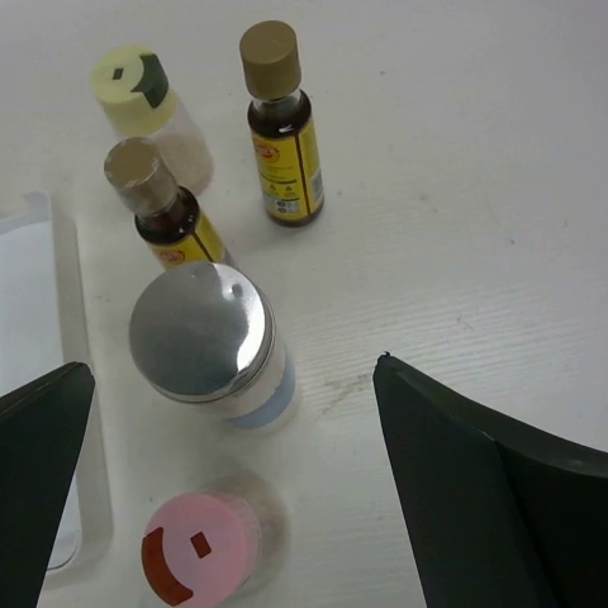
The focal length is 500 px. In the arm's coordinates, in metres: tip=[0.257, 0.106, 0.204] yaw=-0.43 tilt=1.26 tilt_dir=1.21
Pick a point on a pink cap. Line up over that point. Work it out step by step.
Pink cap: pixel (202, 537)
Where the gripper would land: (300, 445)
Error right in the image ≈ -0.033 m
Error up in the image ≈ -0.049 m
Image right, in the arm's axes = (cos(yaw), sin(yaw)) = (cos(-0.43), sin(-0.43)) = (0.909, -0.417)
Image up, in the arm's axes = (-sin(yaw), cos(yaw)) = (0.417, 0.909)
Move = error right × image right + error up × image up = -0.033 × (0.909, -0.417) + (-0.049) × (0.417, 0.909) = (-0.050, -0.031) m
Target = tip + move = (0.257, 0.106) + (-0.050, -0.031) = (0.207, 0.075) m
Length of the move = √((-0.050)² + (-0.031)²) = 0.059 m
Lined up before moving (within 0.02 m)? 0.059 ≥ 0.02, so no
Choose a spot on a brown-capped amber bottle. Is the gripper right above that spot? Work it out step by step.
Brown-capped amber bottle: pixel (280, 119)
Where the gripper would land: (300, 445)
Error right in the image ≈ 0.009 m, after correcting for the viewing angle (in raw pixels, the point is left of the landing spot)
Error up in the image ≈ 0.160 m
Image right, in the arm's axes = (cos(yaw), sin(yaw)) = (cos(-0.43), sin(-0.43)) = (0.909, -0.417)
Image up, in the arm's axes = (-sin(yaw), cos(yaw)) = (0.417, 0.909)
Move = error right × image right + error up × image up = 0.009 × (0.909, -0.417) + 0.160 × (0.417, 0.909) = (0.075, 0.142) m
Target = tip + move = (0.257, 0.106) + (0.075, 0.142) = (0.332, 0.248) m
Length of the move = √(0.075² + 0.142²) = 0.161 m
Lined up (within 0.02 m)? 0.161 ≥ 0.02, so no
